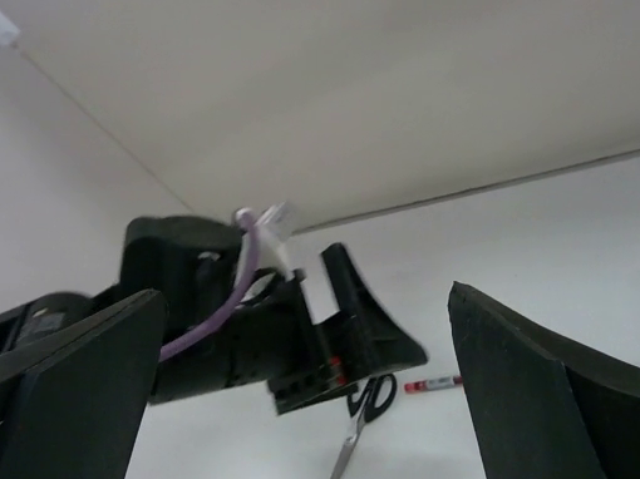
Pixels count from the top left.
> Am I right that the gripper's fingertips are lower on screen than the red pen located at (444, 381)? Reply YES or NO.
NO
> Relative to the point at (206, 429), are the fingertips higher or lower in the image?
higher
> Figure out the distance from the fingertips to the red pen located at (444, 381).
~41.3 cm
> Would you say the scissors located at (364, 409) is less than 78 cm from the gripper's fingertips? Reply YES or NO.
YES
